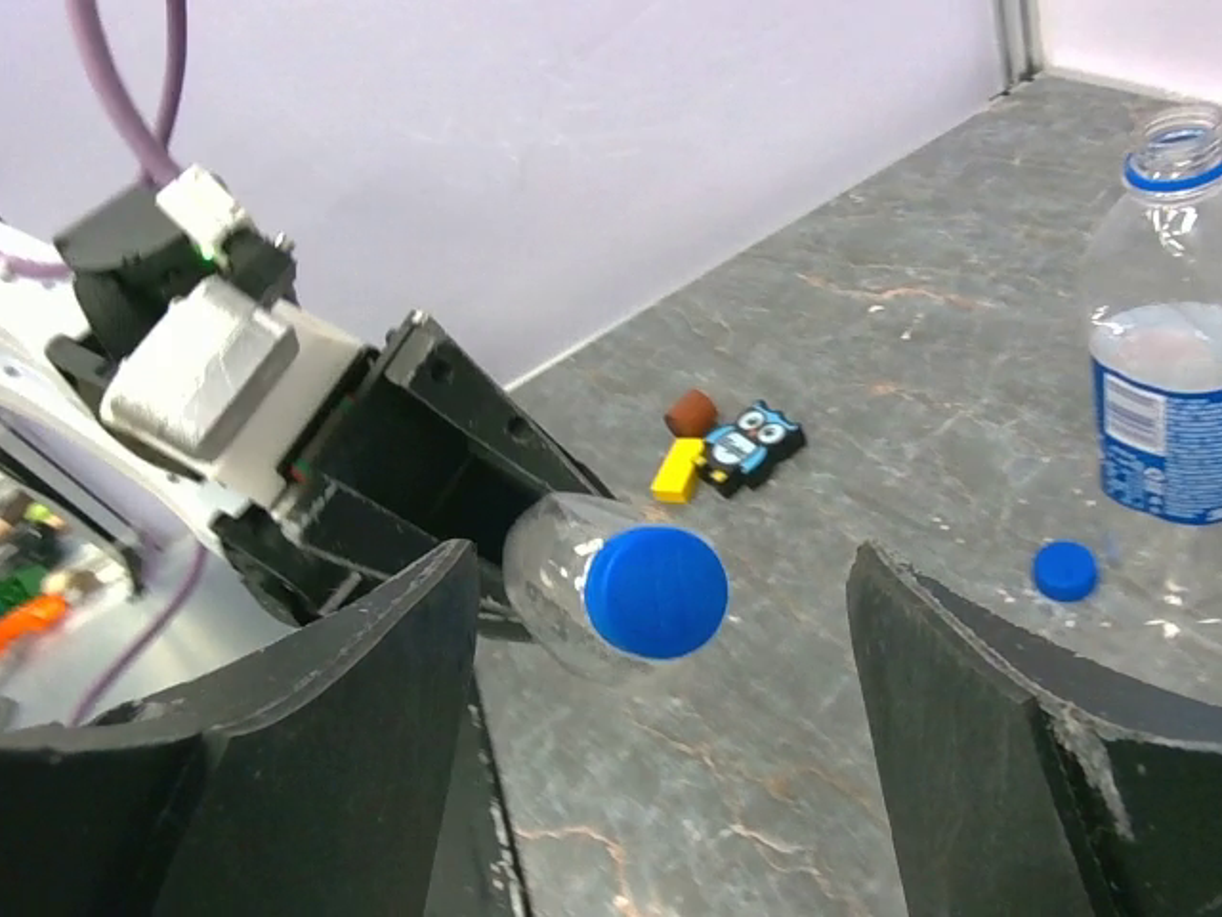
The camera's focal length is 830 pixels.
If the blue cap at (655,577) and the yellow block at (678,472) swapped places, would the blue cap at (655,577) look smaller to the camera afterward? yes
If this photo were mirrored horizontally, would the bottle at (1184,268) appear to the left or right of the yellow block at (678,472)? left
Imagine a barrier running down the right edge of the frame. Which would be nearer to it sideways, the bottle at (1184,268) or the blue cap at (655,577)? the bottle
